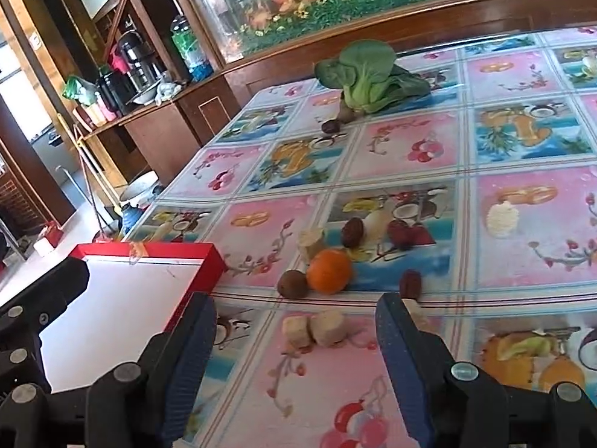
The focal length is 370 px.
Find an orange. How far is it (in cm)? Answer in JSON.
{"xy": [331, 270], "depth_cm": 25.4}
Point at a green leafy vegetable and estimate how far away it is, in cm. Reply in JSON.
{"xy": [368, 76], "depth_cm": 45.5}
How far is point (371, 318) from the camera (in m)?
0.234
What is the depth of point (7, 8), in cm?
145.9
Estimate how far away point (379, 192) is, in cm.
33.8
